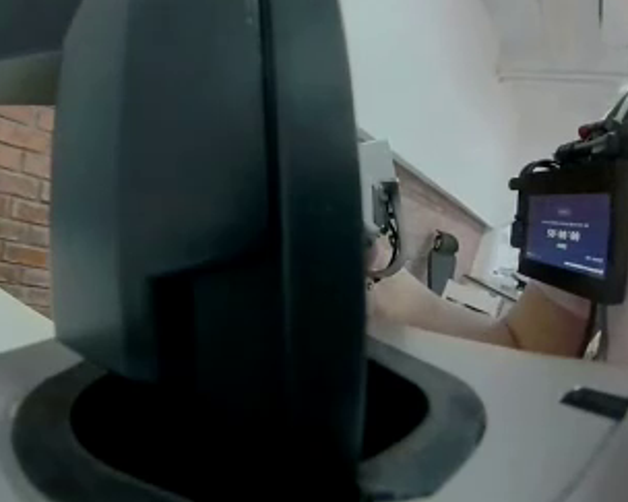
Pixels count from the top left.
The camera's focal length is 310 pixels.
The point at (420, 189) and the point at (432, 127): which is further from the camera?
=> the point at (420, 189)
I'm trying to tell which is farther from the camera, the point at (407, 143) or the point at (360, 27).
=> the point at (407, 143)
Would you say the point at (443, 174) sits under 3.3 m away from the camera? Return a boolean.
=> true
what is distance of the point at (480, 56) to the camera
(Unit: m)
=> roughly 2.15 m
